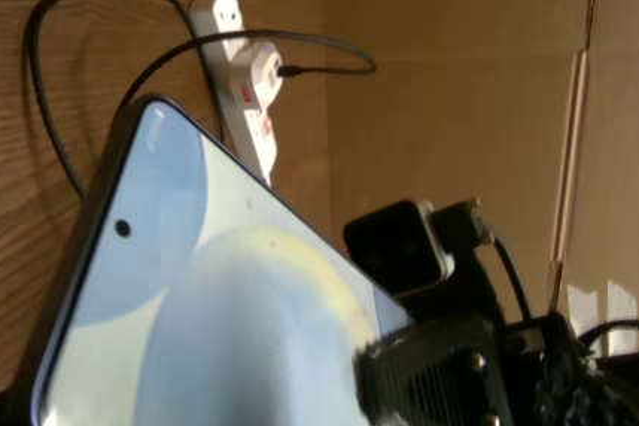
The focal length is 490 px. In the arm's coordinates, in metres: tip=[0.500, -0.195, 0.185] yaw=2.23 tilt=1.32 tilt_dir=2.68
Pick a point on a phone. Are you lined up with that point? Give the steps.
Phone: pixel (219, 313)
Where the gripper would land if it went straight down: (240, 372)
Error right in the image ≈ 0.001 m
Error up in the image ≈ 0.012 m
Image right, in the arm's axes = (cos(yaw), sin(yaw)) = (cos(2.23), sin(2.23)) = (-0.612, 0.790)
Image up, in the arm's axes = (-sin(yaw), cos(yaw)) = (-0.790, -0.612)
Move = error right * image right + error up * image up = 0.001 * (-0.612, 0.790) + 0.012 * (-0.790, -0.612) = (-0.010, -0.007) m
Target = tip + move = (0.500, -0.195) + (-0.010, -0.007) = (0.490, -0.202) m
Distance to move = sqrt((-0.010)^2 + (-0.007)^2) = 0.012 m
Lined up (within 0.02 m)? 0.012 < 0.02, so yes
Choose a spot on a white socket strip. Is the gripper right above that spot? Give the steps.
White socket strip: pixel (246, 82)
Where the gripper would land if it went straight down: (240, 372)
Error right in the image ≈ 0.336 m
Error up in the image ≈ 0.143 m
Image right, in the arm's axes = (cos(yaw), sin(yaw)) = (cos(2.23), sin(2.23)) = (-0.612, 0.790)
Image up, in the arm's axes = (-sin(yaw), cos(yaw)) = (-0.790, -0.612)
Move = error right * image right + error up * image up = 0.336 * (-0.612, 0.790) + 0.143 * (-0.790, -0.612) = (-0.319, 0.178) m
Target = tip + move = (0.500, -0.195) + (-0.319, 0.178) = (0.181, -0.017) m
Distance to move = sqrt((-0.319)^2 + 0.178^2) = 0.365 m
Lined up (within 0.02 m)? 0.365 >= 0.02, so no
